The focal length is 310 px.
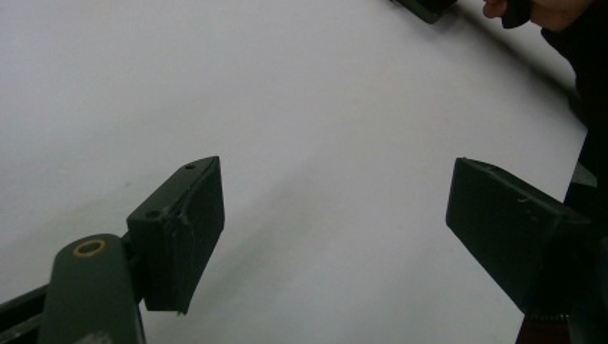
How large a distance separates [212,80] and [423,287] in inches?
6.58

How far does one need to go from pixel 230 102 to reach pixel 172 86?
0.108ft

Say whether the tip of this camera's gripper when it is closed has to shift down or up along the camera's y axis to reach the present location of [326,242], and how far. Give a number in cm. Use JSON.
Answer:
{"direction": "down", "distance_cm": 3.4}

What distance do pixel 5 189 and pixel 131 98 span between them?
0.068m

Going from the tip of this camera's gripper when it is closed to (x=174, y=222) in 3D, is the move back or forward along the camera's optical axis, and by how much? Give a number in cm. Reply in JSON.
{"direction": "back", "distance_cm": 4.6}

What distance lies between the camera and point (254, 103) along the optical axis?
0.189 meters

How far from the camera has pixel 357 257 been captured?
0.158 m

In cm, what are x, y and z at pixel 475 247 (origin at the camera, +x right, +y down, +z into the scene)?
(4.9, 2.2, 8.9)

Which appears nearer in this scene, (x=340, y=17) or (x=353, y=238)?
(x=353, y=238)

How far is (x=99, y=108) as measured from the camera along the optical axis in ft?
0.512

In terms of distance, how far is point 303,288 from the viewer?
14.1 centimetres

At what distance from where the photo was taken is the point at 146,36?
0.191 metres

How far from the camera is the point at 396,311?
15.0cm

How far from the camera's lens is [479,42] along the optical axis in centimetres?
32.5

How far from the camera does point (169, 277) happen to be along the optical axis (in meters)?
0.065

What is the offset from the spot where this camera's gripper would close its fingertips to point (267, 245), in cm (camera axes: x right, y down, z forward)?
(-2.7, 3.3, 3.5)

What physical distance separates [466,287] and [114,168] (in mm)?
191

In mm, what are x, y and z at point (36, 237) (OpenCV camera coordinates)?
(-103, 25, 119)

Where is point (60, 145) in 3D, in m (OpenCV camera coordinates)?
(-0.110, -0.012, 0.140)

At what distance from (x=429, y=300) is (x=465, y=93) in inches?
7.45

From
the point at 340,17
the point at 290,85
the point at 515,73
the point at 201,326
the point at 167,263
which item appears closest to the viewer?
the point at 167,263

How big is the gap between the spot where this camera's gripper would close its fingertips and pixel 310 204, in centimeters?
5.6

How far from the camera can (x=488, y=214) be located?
8.4 centimetres

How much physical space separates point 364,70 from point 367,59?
0.053 ft

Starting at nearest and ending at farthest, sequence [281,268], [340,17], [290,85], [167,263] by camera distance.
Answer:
[167,263]
[281,268]
[290,85]
[340,17]

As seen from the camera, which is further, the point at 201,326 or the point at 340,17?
the point at 340,17

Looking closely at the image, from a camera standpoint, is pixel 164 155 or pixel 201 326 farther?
pixel 164 155
